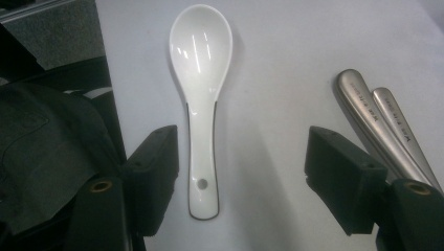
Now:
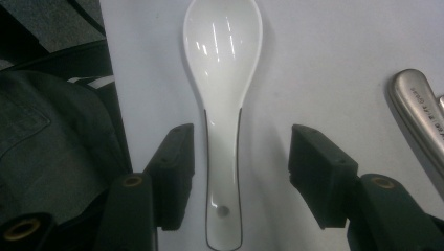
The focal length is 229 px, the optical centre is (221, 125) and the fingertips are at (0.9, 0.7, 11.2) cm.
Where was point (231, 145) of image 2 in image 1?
[208, 130]
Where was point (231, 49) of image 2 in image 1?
[208, 55]
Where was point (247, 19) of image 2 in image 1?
[220, 32]
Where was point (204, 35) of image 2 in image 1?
[186, 43]
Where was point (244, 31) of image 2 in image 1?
[218, 42]
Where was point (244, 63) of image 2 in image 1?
[219, 65]
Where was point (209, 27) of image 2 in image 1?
[190, 37]
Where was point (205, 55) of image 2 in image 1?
[186, 59]
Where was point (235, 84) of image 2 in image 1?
[211, 82]
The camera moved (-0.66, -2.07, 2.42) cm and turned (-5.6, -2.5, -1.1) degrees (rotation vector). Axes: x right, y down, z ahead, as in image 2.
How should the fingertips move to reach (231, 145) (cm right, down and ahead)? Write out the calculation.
In image 1: (208, 130)
Lens distortion: small
Corrected for the turn = (208, 130) rotated by (5.6, 2.5, 1.1) degrees = (218, 107)
Parallax in y = 107 - 145 = -38 px
Pixels from centre = 107 - 125 = -18 px
Depth = (focal length * move down - pixels from centre * move ahead) / parallax = (229 * (-2.07) - (-18) * 2.42) / (-38) = (-474.03 - (-43.56)) / (-38) = -430.47 / (-38) = 11.3 cm
Right of the camera = (x - centre x) * depth / focal length = (231 - 221) * 11.3 / 229 = 0.5 cm
Down from the camera = (y - centre y) * depth / focal length = (145 - 125) * 11.3 / 229 = 1.0 cm
Offset = (right, down, depth) - fingertips = (0.5, 1.0, 11.3) - (0.9, 0.7, 11.2) = (-0.4, 0.3, 0.1) cm
If I closed now, would that point be between the fingertips? yes
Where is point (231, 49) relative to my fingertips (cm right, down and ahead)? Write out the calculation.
In image 1: (208, 55)
Lens distortion: small
Corrected for the turn = (208, 55) rotated by (5.6, 2.5, 1.1) degrees = (219, 30)
Parallax in y = 30 - 49 = -19 px
Pixels from centre = 30 - 125 = -95 px
Depth = (focal length * move down - pixels from centre * move ahead) / parallax = (229 * (-2.07) - (-95) * 2.42) / (-19) = (-474.03 - (-229.9)) / (-19) = -244.13 / (-19) = 12.8 cm
Right of the camera = (x - centre x) * depth / focal length = (231 - 221) * 12.8 / 229 = 0.6 cm
Down from the camera = (y - centre y) * depth / focal length = (49 - 125) * 12.8 / 229 = -4.2 cm
Offset = (right, down, depth) - fingertips = (0.6, -4.2, 12.8) - (0.9, 0.7, 11.2) = (-0.3, -4.9, 1.6) cm
If I closed now, would that point be between the fingertips? no
